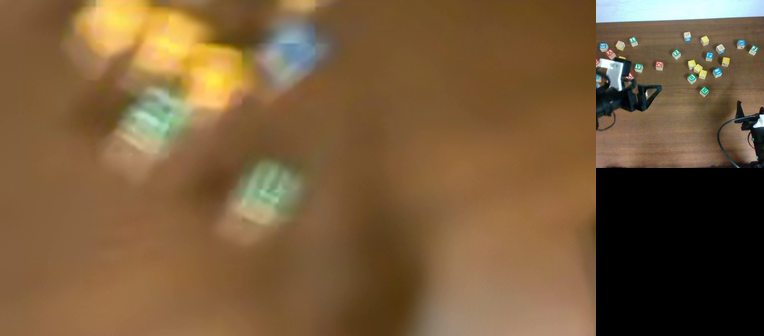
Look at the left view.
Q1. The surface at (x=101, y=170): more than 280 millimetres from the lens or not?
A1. Yes

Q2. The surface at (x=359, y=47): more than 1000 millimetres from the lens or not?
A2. No

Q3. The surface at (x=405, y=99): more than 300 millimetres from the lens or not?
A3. Yes

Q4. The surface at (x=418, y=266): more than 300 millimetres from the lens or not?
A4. Yes

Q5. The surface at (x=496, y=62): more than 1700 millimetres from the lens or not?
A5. No

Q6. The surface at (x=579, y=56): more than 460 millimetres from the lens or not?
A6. Yes

